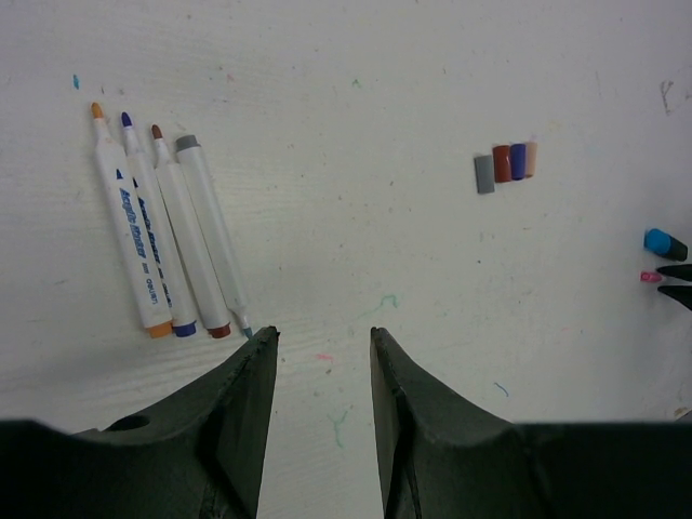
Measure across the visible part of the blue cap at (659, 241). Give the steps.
Physical size ~ 3.6 cm
Opposite edges: (644, 235), (670, 247)
Size in the image = sqrt((670 - 644)**2 + (247 - 235)**2) = 29 px
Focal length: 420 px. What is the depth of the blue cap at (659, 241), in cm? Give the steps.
Depth = focal length * physical size / size in the image = 420 * 3.6 / 29 = 52.1 cm
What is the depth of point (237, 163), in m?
0.233
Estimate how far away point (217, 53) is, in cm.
22.6
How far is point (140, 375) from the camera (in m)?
0.208
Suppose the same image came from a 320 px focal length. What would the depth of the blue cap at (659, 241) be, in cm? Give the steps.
Depth = focal length * physical size / size in the image = 320 * 3.6 / 29 = 39.7 cm
